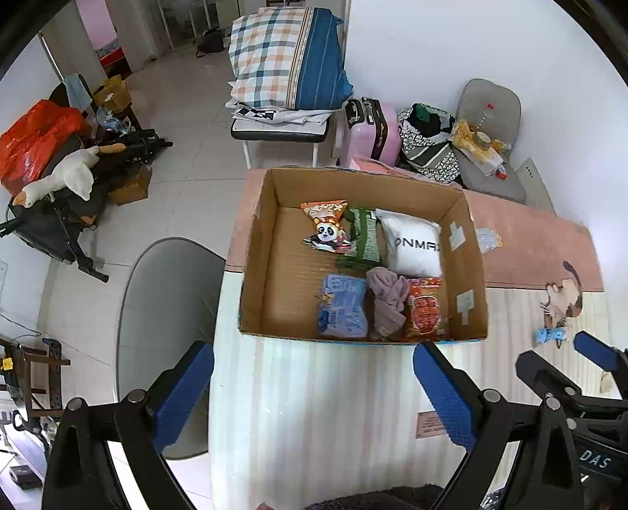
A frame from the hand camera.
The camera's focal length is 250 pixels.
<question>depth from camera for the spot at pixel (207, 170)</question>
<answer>Maybe 145.3 cm.</answer>
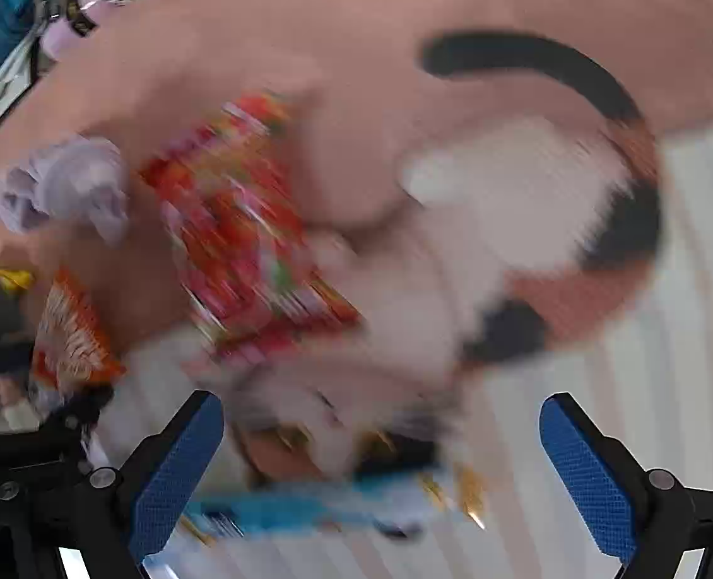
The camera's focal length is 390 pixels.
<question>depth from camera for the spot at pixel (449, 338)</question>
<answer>Maybe 16.1 cm.</answer>
